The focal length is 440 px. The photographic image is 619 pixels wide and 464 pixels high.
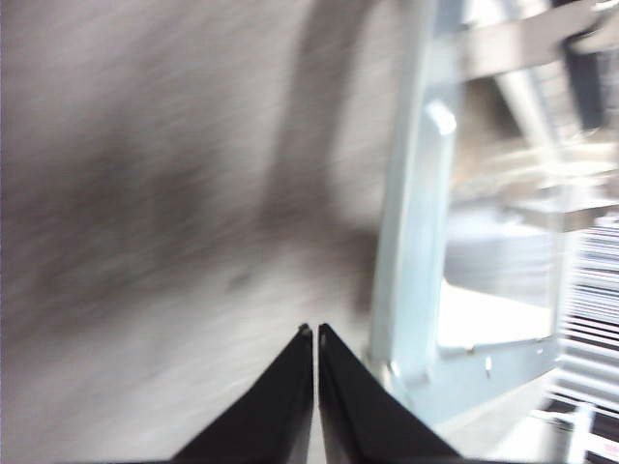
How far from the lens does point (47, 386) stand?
10.3 centimetres

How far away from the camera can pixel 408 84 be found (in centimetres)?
14.3

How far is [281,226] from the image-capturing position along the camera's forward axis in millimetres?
154

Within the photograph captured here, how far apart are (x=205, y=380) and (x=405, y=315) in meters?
0.07

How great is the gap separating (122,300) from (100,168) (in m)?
0.03

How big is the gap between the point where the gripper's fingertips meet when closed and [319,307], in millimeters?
60

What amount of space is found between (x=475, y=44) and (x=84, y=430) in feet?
0.68

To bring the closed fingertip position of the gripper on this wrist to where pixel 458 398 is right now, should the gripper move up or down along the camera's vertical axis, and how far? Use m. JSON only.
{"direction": "down", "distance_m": 0.034}

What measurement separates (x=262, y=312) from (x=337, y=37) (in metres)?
0.10

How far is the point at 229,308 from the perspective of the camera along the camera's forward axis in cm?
14.4

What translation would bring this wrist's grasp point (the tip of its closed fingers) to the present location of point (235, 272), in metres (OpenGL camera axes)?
(-0.027, 0.017, -0.019)

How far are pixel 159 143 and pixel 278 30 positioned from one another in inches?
2.15

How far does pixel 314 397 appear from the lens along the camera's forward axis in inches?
4.61

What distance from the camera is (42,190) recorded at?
94mm

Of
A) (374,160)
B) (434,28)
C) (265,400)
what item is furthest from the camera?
(374,160)

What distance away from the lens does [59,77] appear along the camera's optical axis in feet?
0.30

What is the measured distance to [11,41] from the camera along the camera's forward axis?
0.09 metres

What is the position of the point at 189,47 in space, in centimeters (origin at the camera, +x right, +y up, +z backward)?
(-3.3, 4.8, -11.6)

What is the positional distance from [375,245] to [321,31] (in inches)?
3.97

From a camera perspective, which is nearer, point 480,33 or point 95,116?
point 95,116

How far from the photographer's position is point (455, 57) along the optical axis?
16.6cm

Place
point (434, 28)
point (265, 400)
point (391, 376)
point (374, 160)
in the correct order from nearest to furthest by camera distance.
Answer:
point (265, 400), point (391, 376), point (434, 28), point (374, 160)

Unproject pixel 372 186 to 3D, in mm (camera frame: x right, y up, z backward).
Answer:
(25, 21, -199)

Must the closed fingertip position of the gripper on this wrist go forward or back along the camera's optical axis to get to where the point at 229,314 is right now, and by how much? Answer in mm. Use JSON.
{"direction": "forward", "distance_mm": 21}

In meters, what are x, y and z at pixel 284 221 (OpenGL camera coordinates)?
(-0.011, 0.004, -0.154)

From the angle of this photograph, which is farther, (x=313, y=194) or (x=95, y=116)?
(x=313, y=194)

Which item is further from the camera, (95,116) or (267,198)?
(267,198)
